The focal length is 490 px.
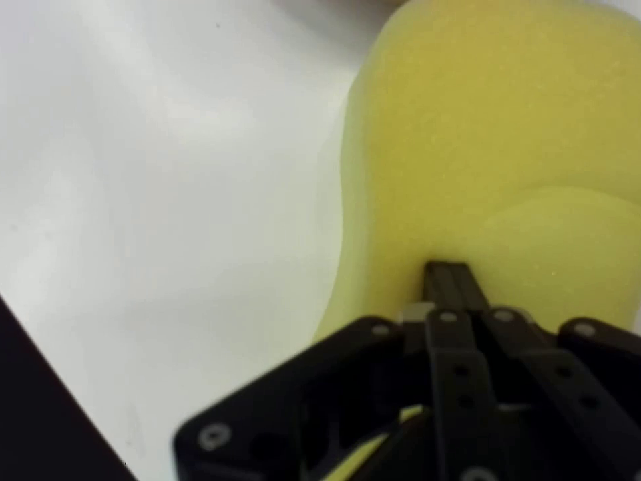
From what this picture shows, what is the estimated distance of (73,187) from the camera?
0.721 feet

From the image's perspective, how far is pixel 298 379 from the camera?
0.10 meters

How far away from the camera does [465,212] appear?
162 mm

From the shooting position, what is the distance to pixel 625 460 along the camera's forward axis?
6.9 cm

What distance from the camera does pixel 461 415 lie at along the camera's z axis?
0.08m

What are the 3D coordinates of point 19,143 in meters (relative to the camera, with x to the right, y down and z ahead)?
(-0.125, -0.041, 0.217)

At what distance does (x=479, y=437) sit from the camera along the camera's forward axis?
0.07 metres

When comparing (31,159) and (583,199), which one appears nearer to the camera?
(583,199)

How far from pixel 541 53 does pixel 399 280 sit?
0.09 m

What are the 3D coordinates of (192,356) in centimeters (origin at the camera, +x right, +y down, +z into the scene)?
(-5.7, 5.3, 22.8)

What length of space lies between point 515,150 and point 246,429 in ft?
0.40

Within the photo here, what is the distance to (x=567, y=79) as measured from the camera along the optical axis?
15.5 centimetres

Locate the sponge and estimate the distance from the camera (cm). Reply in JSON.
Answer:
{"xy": [520, 134], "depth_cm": 15.8}

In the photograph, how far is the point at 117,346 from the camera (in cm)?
22.6

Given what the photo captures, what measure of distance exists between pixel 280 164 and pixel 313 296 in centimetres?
6.3

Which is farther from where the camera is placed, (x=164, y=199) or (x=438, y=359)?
(x=164, y=199)

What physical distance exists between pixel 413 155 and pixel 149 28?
0.13 metres

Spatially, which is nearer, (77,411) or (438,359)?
(438,359)
